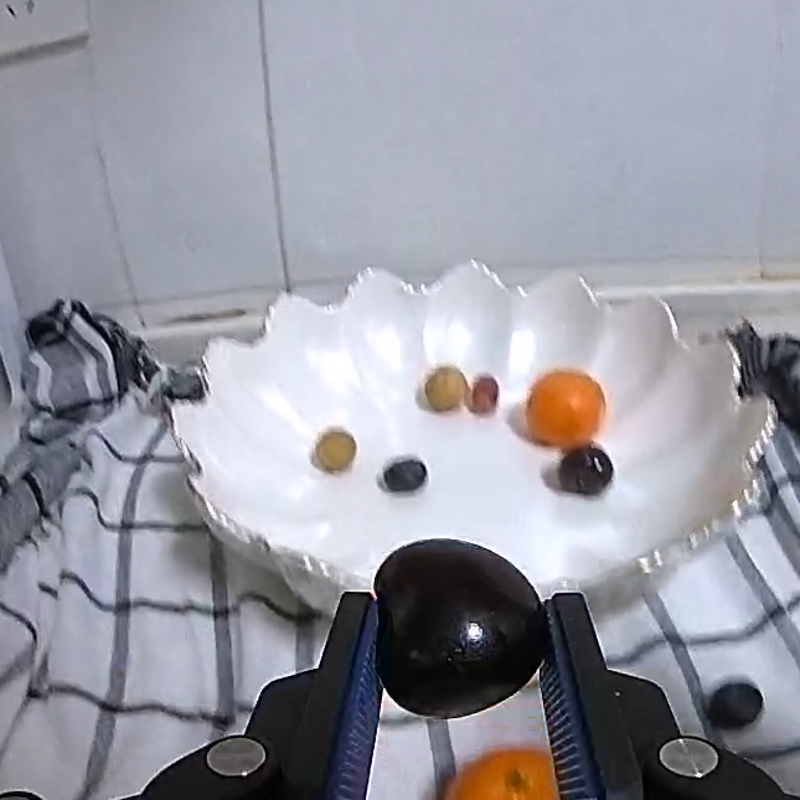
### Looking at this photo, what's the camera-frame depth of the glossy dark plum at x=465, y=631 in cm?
11.2

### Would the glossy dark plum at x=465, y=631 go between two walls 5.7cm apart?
yep

